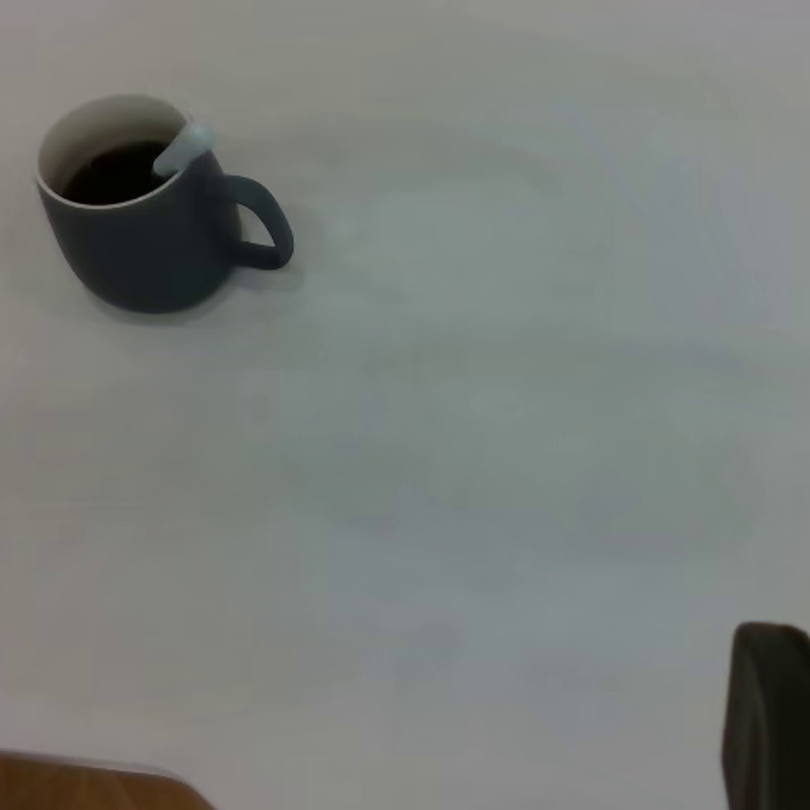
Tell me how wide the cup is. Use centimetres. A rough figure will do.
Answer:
9 cm
